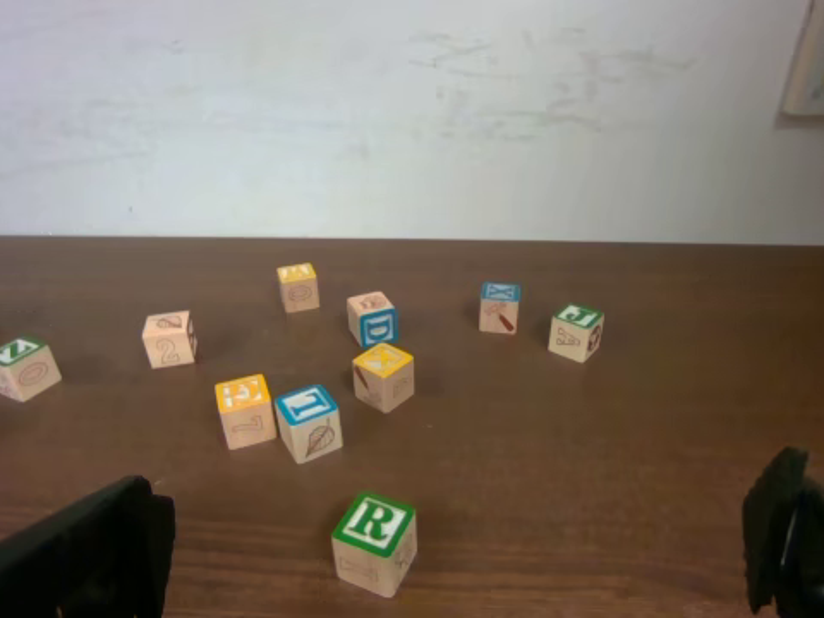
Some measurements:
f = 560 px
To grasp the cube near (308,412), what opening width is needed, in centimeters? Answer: Maybe 3.6 cm.
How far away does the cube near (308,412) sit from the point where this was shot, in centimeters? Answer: Depth: 32.8 cm.
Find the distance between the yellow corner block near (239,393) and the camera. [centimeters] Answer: About 34.2 cm.
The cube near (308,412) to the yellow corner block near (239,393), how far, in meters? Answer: I'd say 0.048 m.
